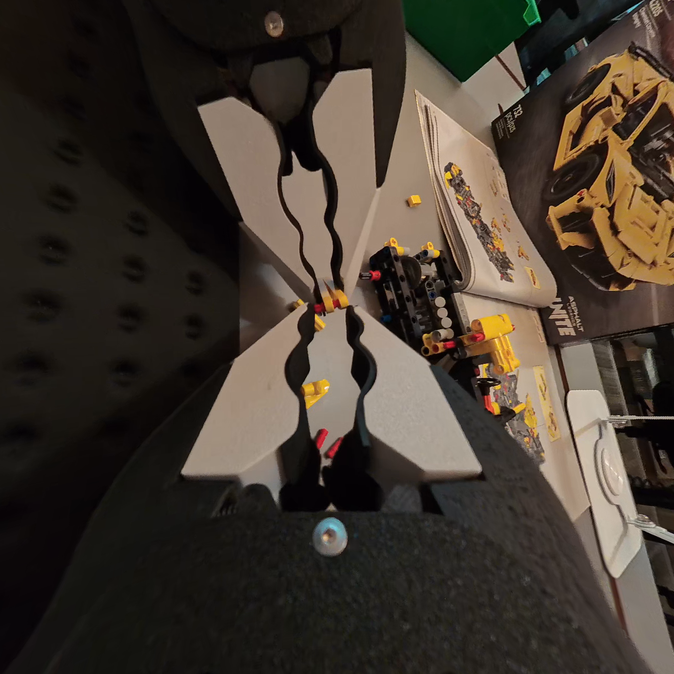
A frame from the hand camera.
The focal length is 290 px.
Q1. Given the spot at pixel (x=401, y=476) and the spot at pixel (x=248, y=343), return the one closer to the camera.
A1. Looks like the spot at pixel (x=401, y=476).

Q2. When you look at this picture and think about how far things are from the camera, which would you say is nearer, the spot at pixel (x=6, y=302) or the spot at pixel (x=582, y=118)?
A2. That would be the spot at pixel (x=6, y=302).

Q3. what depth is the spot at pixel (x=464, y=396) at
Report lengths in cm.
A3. Estimated at 8cm.

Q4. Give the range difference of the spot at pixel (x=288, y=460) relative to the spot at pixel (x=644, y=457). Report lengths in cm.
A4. Close to -229cm.

